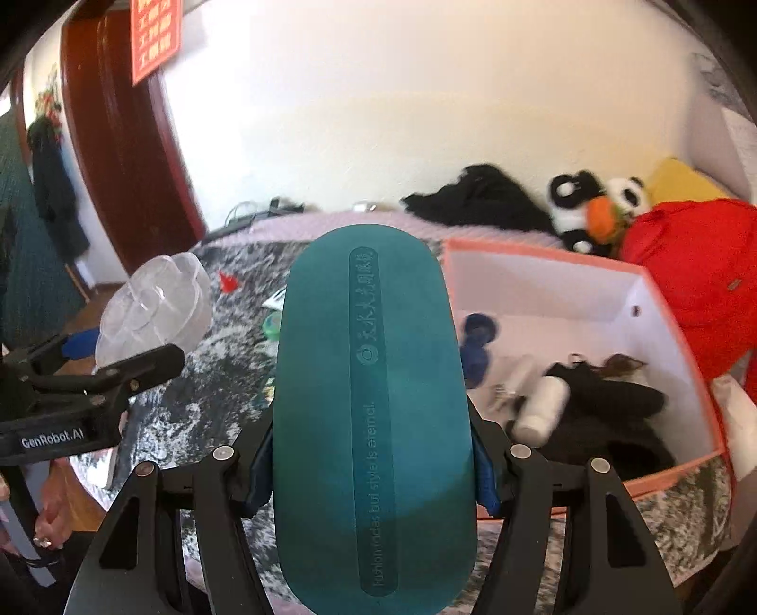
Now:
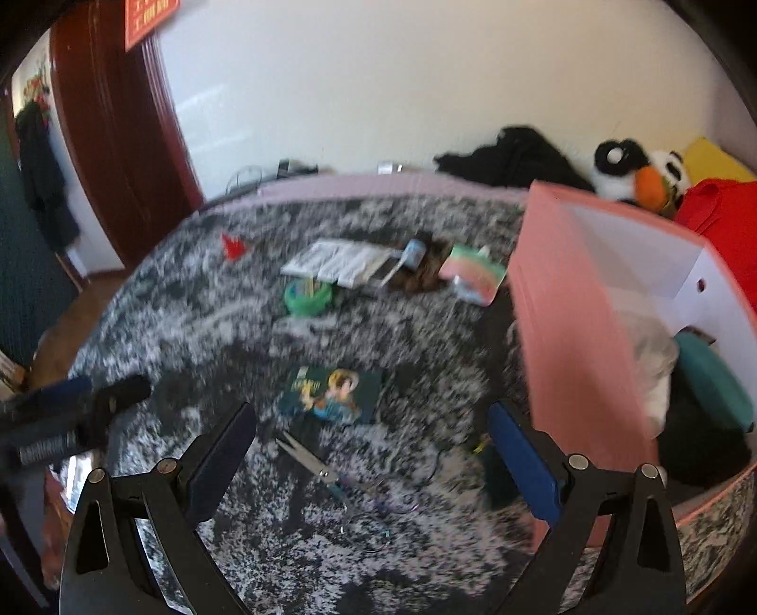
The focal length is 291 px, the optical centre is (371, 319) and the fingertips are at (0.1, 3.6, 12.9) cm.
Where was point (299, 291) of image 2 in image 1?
[274, 322]
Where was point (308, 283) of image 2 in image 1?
[280, 315]
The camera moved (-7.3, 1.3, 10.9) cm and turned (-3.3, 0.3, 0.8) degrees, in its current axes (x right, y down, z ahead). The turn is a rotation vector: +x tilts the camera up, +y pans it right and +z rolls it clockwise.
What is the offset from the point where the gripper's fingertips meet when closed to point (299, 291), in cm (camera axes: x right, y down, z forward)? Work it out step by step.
Match in image 1: (274, 322)
Lens distortion: too large to triangulate
Estimated depth ≈ 33.1 cm
Right of the camera ≈ -8.4 cm
Down from the camera ≈ -3.3 cm
From the fingertips = (right, down, depth) - fingertips = (-8.4, -3.3, 33.1) - (0.1, 3.6, 12.9) = (-8.5, -6.9, 20.2) cm
Between the fingers? no
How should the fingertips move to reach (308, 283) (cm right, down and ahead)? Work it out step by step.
Match in image 1: (280, 315)
Lens distortion: too large to triangulate
Estimated depth ≈ 33.9 cm
Right of the camera ≈ -7.5 cm
Down from the camera ≈ -4.3 cm
From the fingertips = (right, down, depth) - fingertips = (-7.5, -4.3, 33.9) - (0.1, 3.6, 12.9) = (-7.6, -7.9, 21.0) cm
Between the fingers? no
